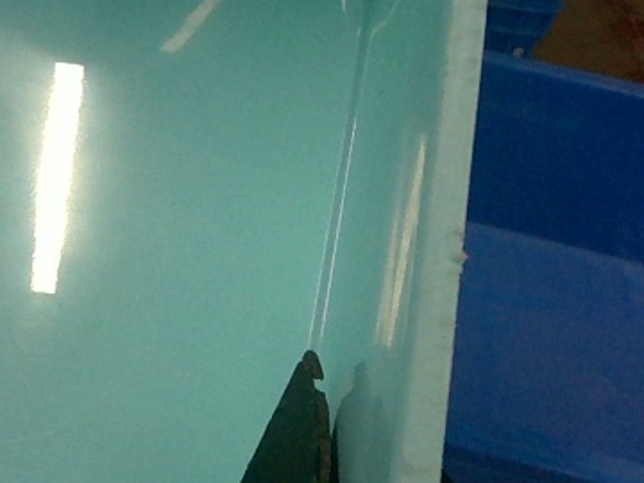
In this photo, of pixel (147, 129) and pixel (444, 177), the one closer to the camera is pixel (444, 177).
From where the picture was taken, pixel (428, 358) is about 7.4 centimeters away.
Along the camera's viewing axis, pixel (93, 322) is 16.0 centimeters out.
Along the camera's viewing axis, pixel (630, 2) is 111.1 centimeters out.
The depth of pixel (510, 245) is 69.7 centimeters.
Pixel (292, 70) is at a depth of 17.4 centimeters.
